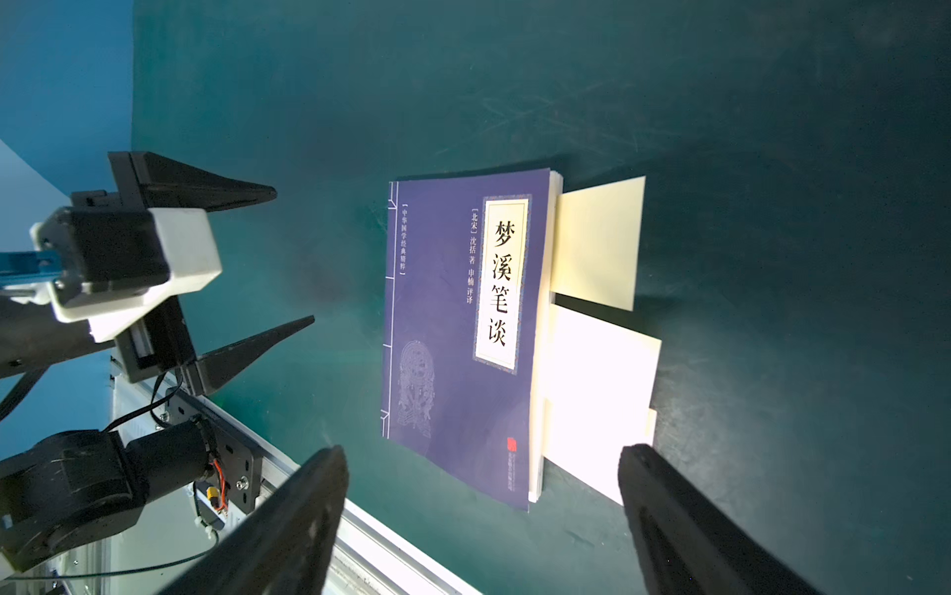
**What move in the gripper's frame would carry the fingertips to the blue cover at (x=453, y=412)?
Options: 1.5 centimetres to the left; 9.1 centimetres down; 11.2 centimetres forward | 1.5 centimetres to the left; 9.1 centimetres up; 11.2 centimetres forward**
1.5 centimetres to the left; 9.1 centimetres down; 11.2 centimetres forward

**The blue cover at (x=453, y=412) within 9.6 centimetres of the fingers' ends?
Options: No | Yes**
No

